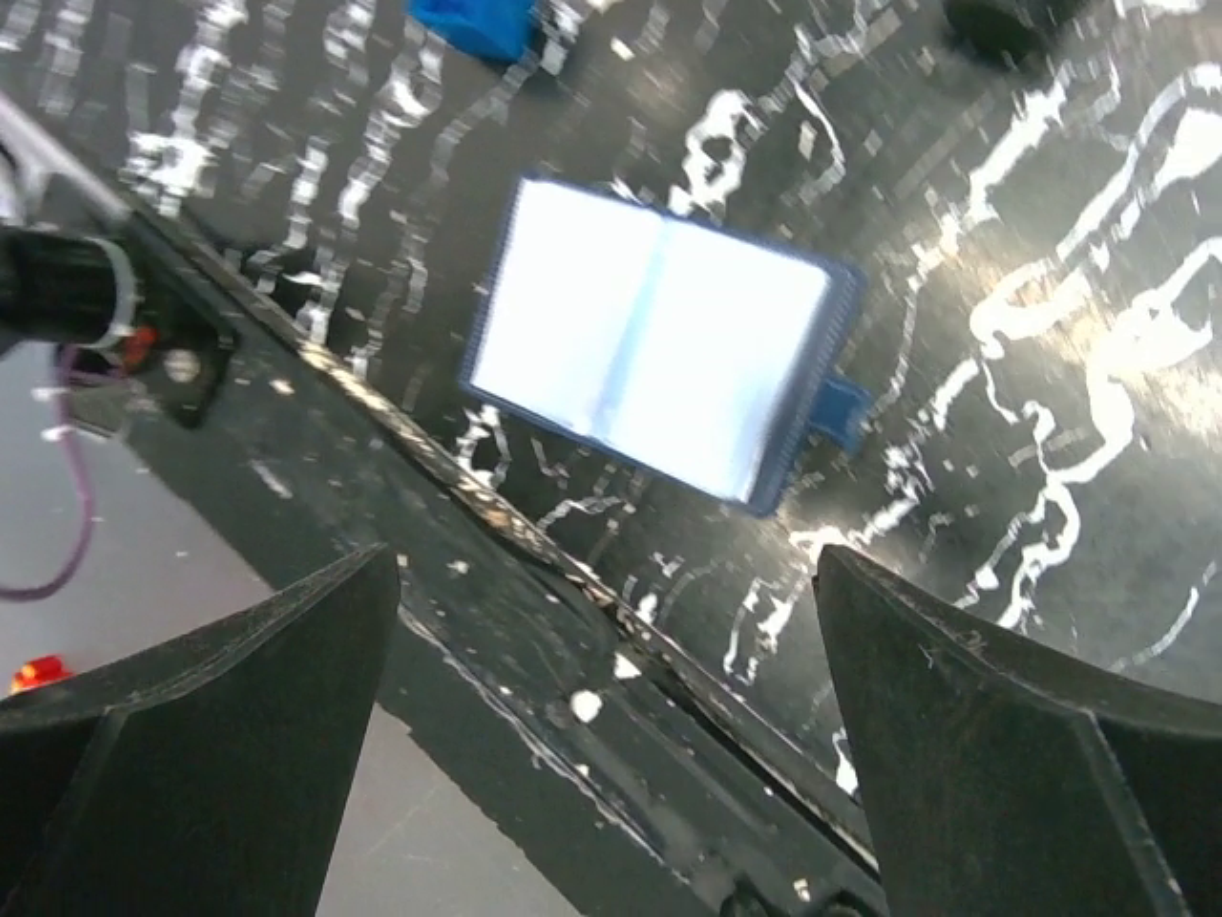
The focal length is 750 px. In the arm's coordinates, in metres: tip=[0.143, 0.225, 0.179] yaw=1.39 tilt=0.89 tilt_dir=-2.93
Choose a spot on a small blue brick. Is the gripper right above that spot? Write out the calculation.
Small blue brick: at (485, 39)
Where the gripper would land: (786, 494)
Offset right in the picture ≈ -0.122 m
Offset up in the picture ≈ 0.188 m
Picture right, in the arm's axes = (cos(yaw), sin(yaw)) = (cos(1.39), sin(1.39)) = (0.180, 0.984)
Picture up, in the arm's axes = (-sin(yaw), cos(yaw)) = (-0.984, 0.180)
Move = offset right × picture right + offset up × picture up = -0.122 × (0.180, 0.984) + 0.188 × (-0.984, 0.180) = (-0.207, -0.086) m
New position = tip + move = (0.143, 0.225) + (-0.207, -0.086) = (-0.064, 0.139) m
Distance to move = √((-0.207)² + (-0.086)²) = 0.224 m
Lined up (within 0.02 m)? 0.224 ≥ 0.02, so no
